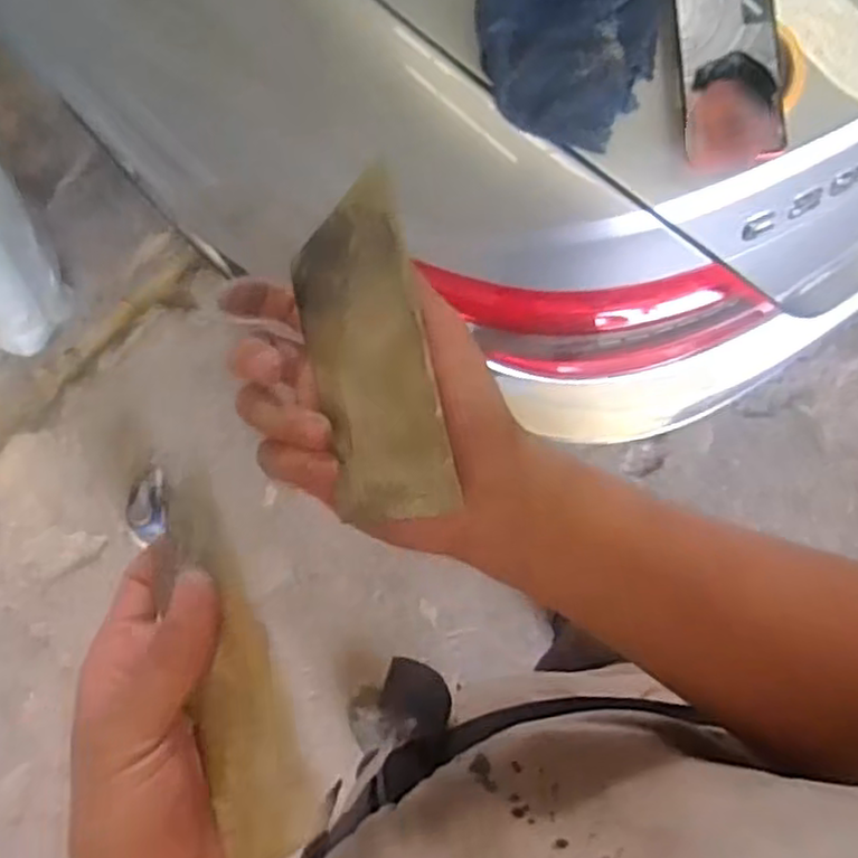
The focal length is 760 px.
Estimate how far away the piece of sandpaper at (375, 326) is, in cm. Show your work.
Edge pixels: (367, 170), (441, 516)
True size ≈ 15.1 cm
Size in pixels = √((441 − 367)² + (516 − 170)²) = 354 px
Distance from the camera = focal length × true size / size in pixels = 760 × 15.1 / 354 = 32.4 cm
